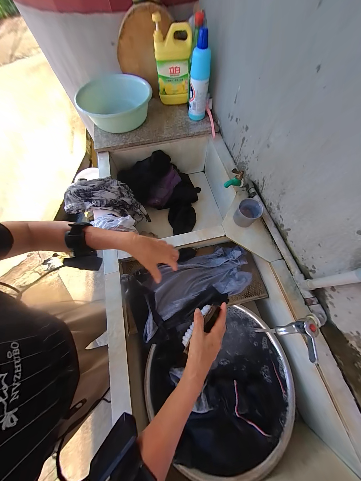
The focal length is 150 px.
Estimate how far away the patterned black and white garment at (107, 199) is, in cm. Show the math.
Opposite edges: (63, 201), (147, 213)
Physical span ~ 30.2 cm
Apparent span = sqrt((147 - 63)**2 + (213 - 201)**2) = 85 px
Depth = focal length * physical span / apparent span = 150 * 30.2 / 85 = 53.3 cm
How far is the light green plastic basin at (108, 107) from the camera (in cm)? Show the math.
Opposite edges: (74, 97), (151, 97)
Physical span ~ 33.0 cm
Apparent span = 151 - 74 = 77 px
Depth = focal length * physical span / apparent span = 150 * 33.0 / 77 = 64.3 cm
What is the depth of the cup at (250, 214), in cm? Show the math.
Opposite edges: (256, 200), (240, 227)
Physical span ~ 9.9 cm
Apparent span = sqrt((256 - 240)**2 + (227 - 200)**2) = 31 px
Depth = focal length * physical span / apparent span = 150 * 9.9 / 31 = 47.9 cm
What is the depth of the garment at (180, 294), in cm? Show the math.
Opposite edges: (131, 310), (251, 274)
Physical span ~ 38.0 cm
Apparent span = sqrt((251 - 131)**2 + (310 - 274)**2) = 125 px
Depth = focal length * physical span / apparent span = 150 * 38.0 / 125 = 45.6 cm
